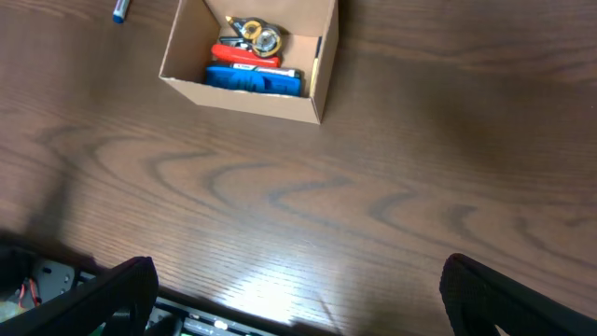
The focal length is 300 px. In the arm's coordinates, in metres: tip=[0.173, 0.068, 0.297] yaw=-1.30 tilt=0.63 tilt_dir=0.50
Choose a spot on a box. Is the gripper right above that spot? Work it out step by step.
Box: pixel (305, 18)
Spot straight below the gripper: (334, 235)
Error right in the image ~ -0.033 m
Error up in the image ~ 0.288 m
Image right, in the arm's axes = (cos(yaw), sin(yaw)) = (cos(-1.30), sin(-1.30)) = (0.267, -0.964)
Image up, in the arm's axes = (-sin(yaw), cos(yaw)) = (0.964, 0.267)
Move = error right * image right + error up * image up = -0.033 * (0.267, -0.964) + 0.288 * (0.964, 0.267) = (0.269, 0.109) m
Target = tip + move = (0.173, 0.068) + (0.269, 0.109) = (0.442, 0.177) m
Length of the move = sqrt(0.269**2 + 0.109**2) = 0.290 m
Lined up (within 0.02 m)? 0.290 >= 0.02, so no
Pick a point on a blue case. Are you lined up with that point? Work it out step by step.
Blue case: pixel (225, 77)
Spot straight below the gripper: (334, 235)
Error right in the image ~ -0.150 m
Error up in the image ~ 0.218 m
Image right, in the arm's axes = (cos(yaw), sin(yaw)) = (cos(-1.30), sin(-1.30)) = (0.267, -0.964)
Image up, in the arm's axes = (-sin(yaw), cos(yaw)) = (0.964, 0.267)
Move = error right * image right + error up * image up = -0.150 * (0.267, -0.964) + 0.218 * (0.964, 0.267) = (0.170, 0.203) m
Target = tip + move = (0.173, 0.068) + (0.170, 0.203) = (0.343, 0.271) m
Length of the move = sqrt(0.170**2 + 0.203**2) = 0.265 m
Lined up (within 0.02 m)? 0.265 >= 0.02, so no
